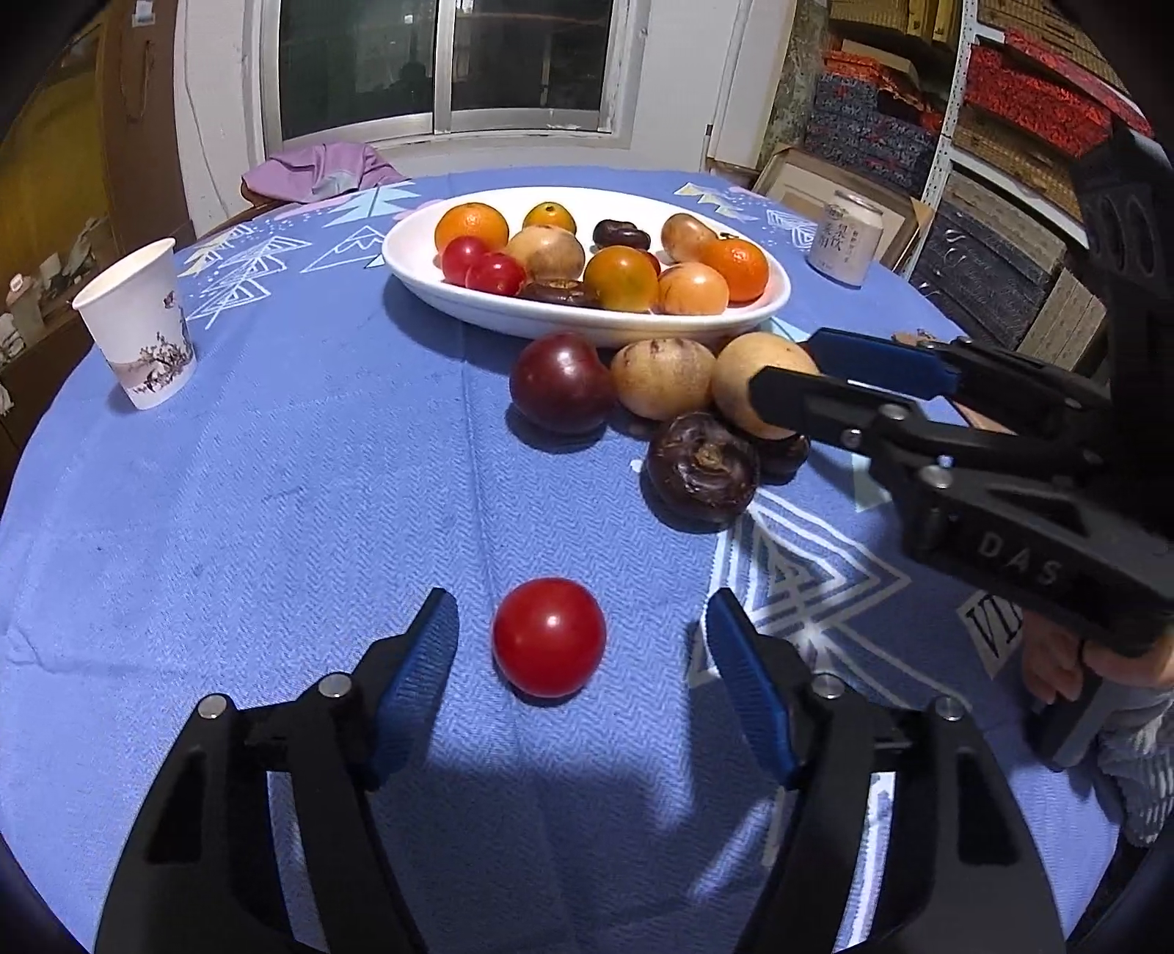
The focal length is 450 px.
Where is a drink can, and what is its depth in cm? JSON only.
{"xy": [844, 239], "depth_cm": 32.7}
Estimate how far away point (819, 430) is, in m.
0.110
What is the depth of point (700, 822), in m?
0.090
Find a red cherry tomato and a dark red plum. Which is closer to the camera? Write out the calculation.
Red cherry tomato: at (549, 637), depth ≈ 10.0 cm
Dark red plum: at (562, 382), depth ≈ 15.5 cm
Compare the depths: 10.0 < 15.5
Answer: red cherry tomato
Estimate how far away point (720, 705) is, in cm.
11.3
